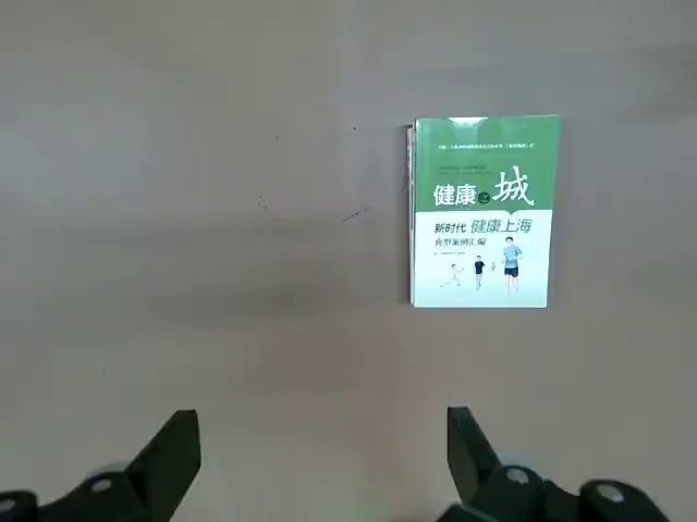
Q1. From the jaws, how far left or right is the book at [482, 173]?
A1. 17.0cm right

Q2. how far is the book at [482, 173] in front of gripper along the direction its pointing
A2. 37.8cm

Q3. Looking through the gripper camera, what's the vertical distance between the gripper's aim line and the book at [482, 173]?
A3. 12.2cm up

